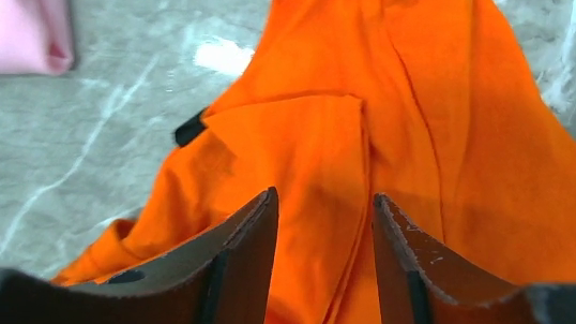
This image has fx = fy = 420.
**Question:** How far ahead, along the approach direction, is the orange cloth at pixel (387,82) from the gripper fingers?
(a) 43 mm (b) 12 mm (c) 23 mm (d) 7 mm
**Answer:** a

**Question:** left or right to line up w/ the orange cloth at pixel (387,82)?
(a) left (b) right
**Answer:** b

